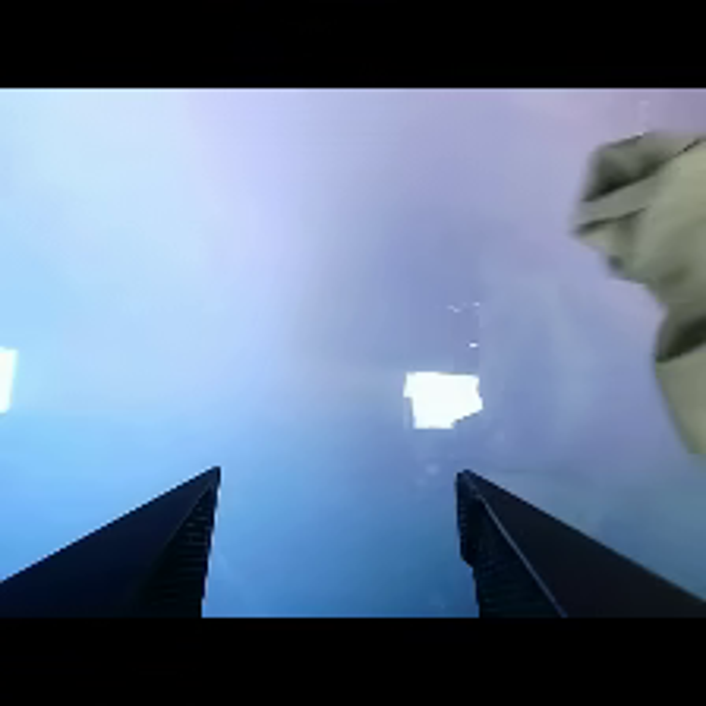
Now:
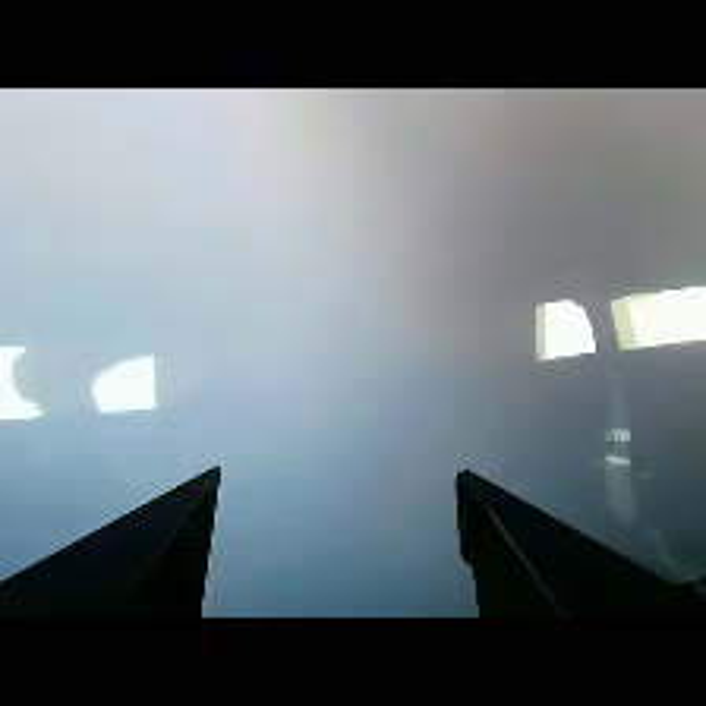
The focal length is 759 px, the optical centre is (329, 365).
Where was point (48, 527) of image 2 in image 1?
out of view
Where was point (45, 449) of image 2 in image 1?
out of view
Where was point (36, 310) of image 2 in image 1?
out of view
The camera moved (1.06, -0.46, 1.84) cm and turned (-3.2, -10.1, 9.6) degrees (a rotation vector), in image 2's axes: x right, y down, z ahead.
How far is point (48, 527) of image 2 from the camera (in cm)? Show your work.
In image 1: out of view, so can't triangulate
Depth ≈ 33.7 cm
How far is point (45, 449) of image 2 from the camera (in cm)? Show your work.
In image 1: out of view, so can't triangulate
Depth ≈ 32.9 cm
